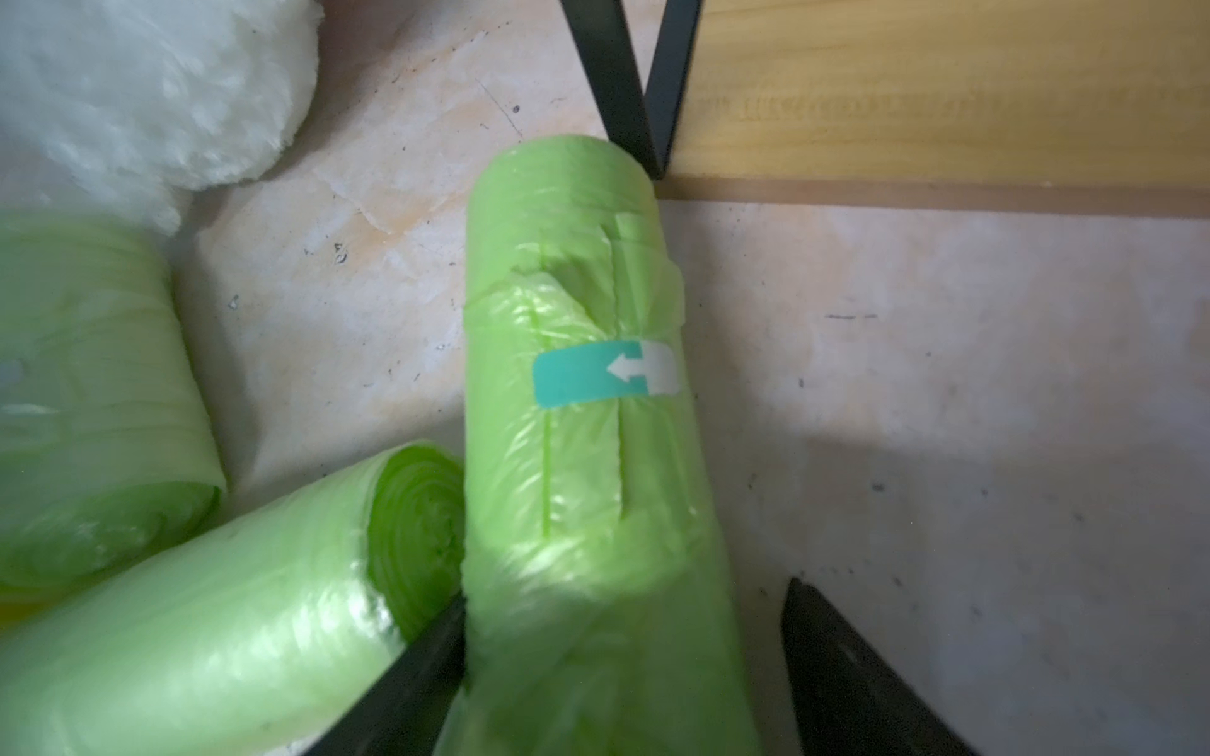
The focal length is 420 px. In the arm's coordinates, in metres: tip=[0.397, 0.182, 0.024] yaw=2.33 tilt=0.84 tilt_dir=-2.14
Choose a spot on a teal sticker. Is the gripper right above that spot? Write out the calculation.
Teal sticker: at (599, 371)
Where the gripper would land: (657, 604)
Error right in the image ≈ 0.000 m
Error up in the image ≈ 0.042 m
Image right, in the arm's axes = (cos(yaw), sin(yaw)) = (cos(2.33), sin(2.33)) = (-0.688, 0.725)
Image up, in the arm's axes = (-sin(yaw), cos(yaw)) = (-0.725, -0.688)
Move = error right × image right + error up × image up = 0.000 × (-0.688, 0.725) + 0.042 × (-0.725, -0.688) = (-0.030, -0.029) m
Target = tip + move = (0.397, 0.182) + (-0.030, -0.029) = (0.367, 0.153) m
Length of the move = √((-0.030)² + (-0.029)²) = 0.042 m
Lined up (within 0.02 m)? 0.042 ≥ 0.02, so no
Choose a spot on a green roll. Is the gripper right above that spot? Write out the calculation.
Green roll: at (220, 649)
Where the gripper would land: (657, 604)
Error right in the image ≈ -0.087 m
Error up in the image ≈ -0.007 m
Image right, in the arm's axes = (cos(yaw), sin(yaw)) = (cos(2.33), sin(2.33)) = (-0.688, 0.725)
Image up, in the arm's axes = (-sin(yaw), cos(yaw)) = (-0.725, -0.688)
Move = error right × image right + error up × image up = -0.087 × (-0.688, 0.725) + (-0.007) × (-0.725, -0.688) = (0.065, -0.058) m
Target = tip + move = (0.397, 0.182) + (0.065, -0.058) = (0.462, 0.124) m
Length of the move = √(0.065² + (-0.058)²) = 0.087 m
Lined up (within 0.02 m)? 0.087 ≥ 0.02, so no
